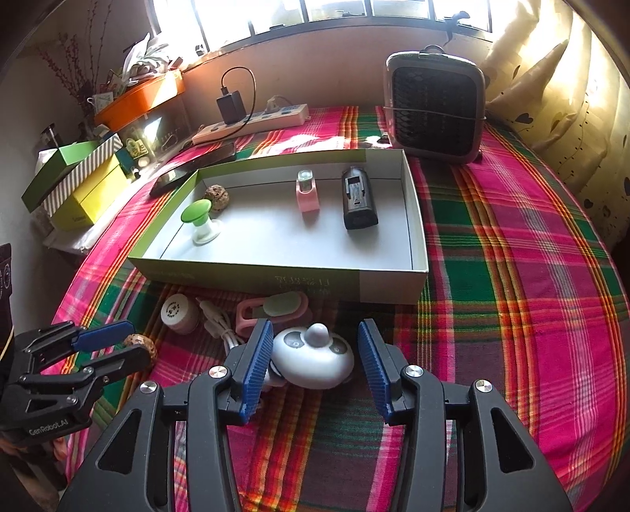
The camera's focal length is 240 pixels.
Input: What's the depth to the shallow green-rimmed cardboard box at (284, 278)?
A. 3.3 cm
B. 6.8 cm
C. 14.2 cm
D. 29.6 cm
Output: C
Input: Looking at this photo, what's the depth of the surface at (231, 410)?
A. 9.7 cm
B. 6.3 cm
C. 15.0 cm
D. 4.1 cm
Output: B
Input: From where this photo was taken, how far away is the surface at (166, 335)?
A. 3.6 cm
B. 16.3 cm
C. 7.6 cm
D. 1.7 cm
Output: B
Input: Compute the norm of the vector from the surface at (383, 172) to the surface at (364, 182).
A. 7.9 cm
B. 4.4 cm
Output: B
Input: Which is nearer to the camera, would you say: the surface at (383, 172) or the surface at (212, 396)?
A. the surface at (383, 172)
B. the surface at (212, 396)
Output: B
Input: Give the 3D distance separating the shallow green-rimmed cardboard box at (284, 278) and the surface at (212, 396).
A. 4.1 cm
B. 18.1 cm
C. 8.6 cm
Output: C
